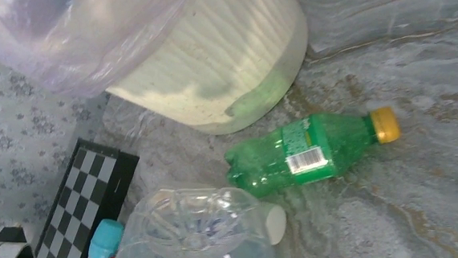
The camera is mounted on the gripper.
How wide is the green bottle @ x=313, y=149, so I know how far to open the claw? around 5.8 cm
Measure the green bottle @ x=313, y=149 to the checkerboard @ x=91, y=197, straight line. around 40.5 cm
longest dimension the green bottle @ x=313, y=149 around 15.5 cm
